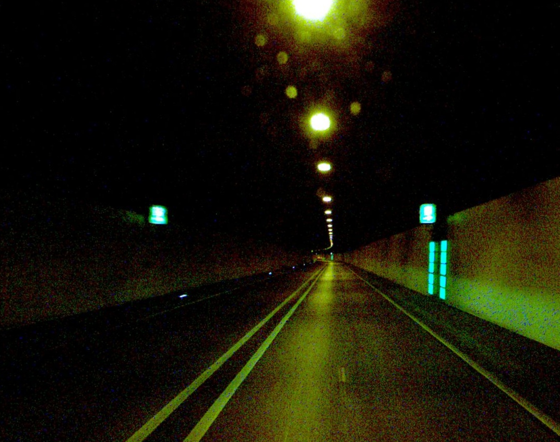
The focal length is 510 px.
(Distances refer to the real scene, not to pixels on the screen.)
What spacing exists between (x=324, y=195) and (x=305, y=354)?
19.7m

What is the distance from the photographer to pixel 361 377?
6142mm

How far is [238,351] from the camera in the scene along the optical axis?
26.7 ft

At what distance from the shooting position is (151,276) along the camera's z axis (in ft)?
58.1

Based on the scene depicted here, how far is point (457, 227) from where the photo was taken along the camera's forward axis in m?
13.4

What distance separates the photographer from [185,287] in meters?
21.6

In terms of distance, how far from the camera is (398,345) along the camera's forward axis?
861 centimetres

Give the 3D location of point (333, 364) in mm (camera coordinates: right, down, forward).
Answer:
(779, 2040, 7095)

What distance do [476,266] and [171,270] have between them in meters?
12.0

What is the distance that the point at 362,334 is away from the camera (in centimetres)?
986

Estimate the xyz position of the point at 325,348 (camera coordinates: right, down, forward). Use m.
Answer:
(0.78, 2.13, 8.38)

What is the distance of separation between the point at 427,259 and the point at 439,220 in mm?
2346

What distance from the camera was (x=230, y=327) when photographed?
1093 cm

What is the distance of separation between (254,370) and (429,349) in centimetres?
318

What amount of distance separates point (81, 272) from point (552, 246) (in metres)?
10.7

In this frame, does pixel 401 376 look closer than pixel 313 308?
Yes

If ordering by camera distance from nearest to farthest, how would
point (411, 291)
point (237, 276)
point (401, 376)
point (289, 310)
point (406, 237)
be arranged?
point (401, 376)
point (289, 310)
point (411, 291)
point (406, 237)
point (237, 276)

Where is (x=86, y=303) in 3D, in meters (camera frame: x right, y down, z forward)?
(-4.80, 2.09, 13.17)

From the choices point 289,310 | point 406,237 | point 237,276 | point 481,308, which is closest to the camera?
point 481,308

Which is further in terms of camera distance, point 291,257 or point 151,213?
point 291,257

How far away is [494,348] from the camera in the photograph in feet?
24.6

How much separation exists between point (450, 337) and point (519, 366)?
10.2 feet

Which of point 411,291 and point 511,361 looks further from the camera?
point 411,291
